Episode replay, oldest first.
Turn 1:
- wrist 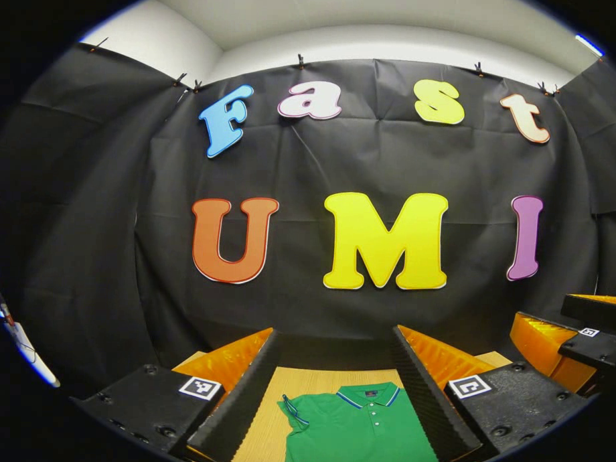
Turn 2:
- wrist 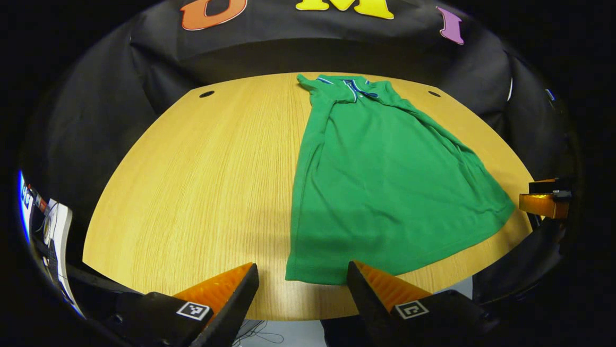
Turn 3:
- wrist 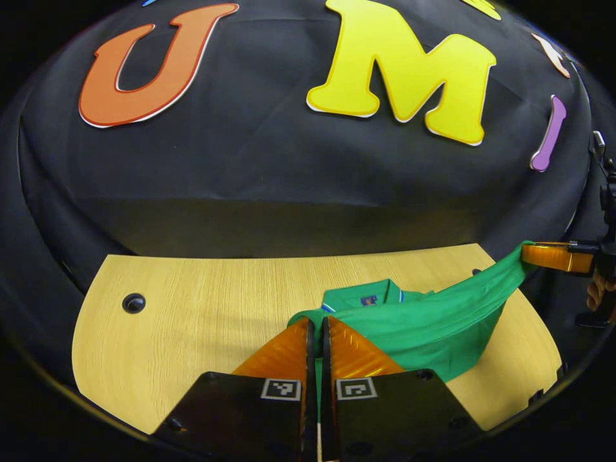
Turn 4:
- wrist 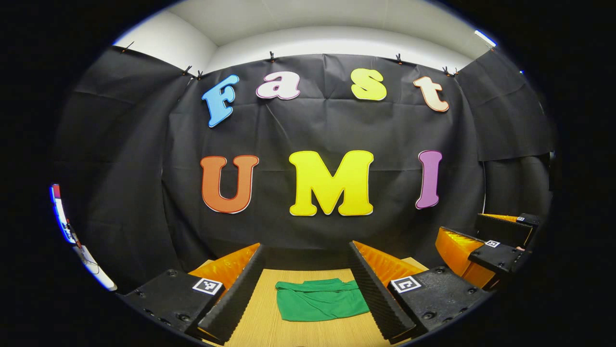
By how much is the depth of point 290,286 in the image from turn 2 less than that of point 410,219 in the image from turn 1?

12.8 inches.

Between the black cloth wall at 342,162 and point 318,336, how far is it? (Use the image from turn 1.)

Roughly 19.2 inches.

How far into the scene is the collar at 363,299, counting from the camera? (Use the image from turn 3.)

Roughly 14.7 inches.

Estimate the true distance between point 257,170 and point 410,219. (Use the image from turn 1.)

Roughly 15.5 inches.

